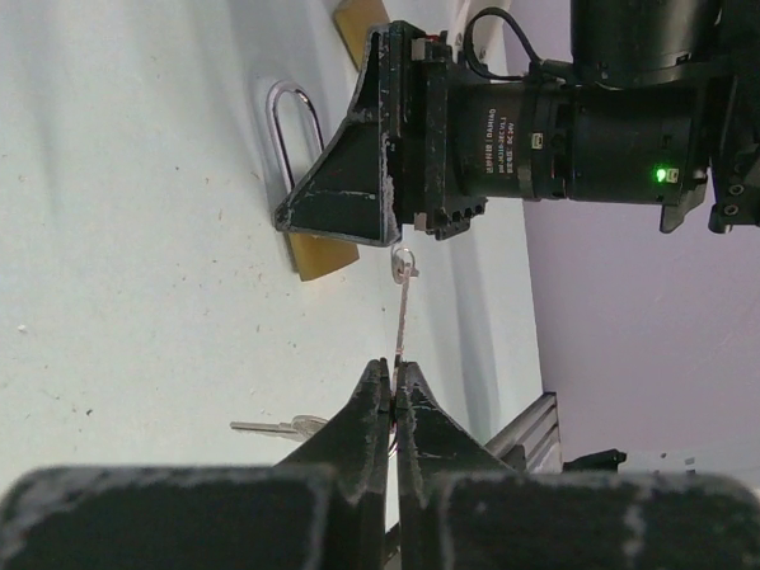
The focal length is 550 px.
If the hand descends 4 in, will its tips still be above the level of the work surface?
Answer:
yes
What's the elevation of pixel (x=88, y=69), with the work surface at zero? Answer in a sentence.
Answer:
It's 0.0 in up.
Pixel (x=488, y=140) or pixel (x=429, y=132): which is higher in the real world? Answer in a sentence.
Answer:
Pixel (x=488, y=140) is higher.
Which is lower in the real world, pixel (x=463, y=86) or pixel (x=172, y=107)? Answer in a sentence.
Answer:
Pixel (x=172, y=107) is lower.
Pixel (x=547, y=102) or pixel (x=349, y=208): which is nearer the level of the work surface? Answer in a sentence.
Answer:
Pixel (x=349, y=208) is lower.
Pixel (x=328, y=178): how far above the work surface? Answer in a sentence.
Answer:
Its height is 1.8 in.
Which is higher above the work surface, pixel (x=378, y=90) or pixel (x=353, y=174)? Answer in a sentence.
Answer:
Pixel (x=378, y=90) is higher.
